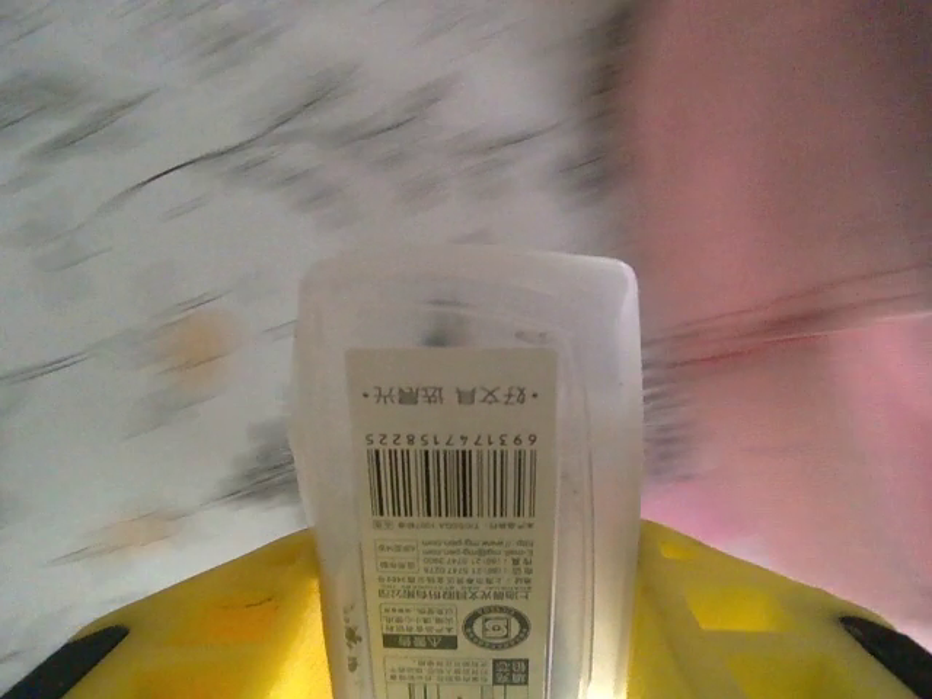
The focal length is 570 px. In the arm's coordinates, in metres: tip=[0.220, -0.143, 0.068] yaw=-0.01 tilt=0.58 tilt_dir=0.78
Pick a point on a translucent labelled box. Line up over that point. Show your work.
Translucent labelled box: at (466, 437)
Spot straight below the gripper: (481, 557)
Offset right in the image ≈ -0.011 m
Offset up in the image ≈ 0.025 m
Image right, in the arm's axes = (cos(yaw), sin(yaw)) = (cos(-0.01), sin(-0.01)) = (1.000, -0.010)
Image up, in the arm's axes = (-sin(yaw), cos(yaw)) = (0.010, 1.000)
Move = offset right × image right + offset up × image up = -0.011 × (1.000, -0.010) + 0.025 × (0.010, 1.000) = (-0.011, 0.025) m
New position = tip + move = (0.220, -0.143) + (-0.011, 0.025) = (0.209, -0.118) m
Length of the move = √((-0.011)² + 0.025²) = 0.027 m
Lined up to begin with (within 0.02 m)? 0.027 ≥ 0.02, so no
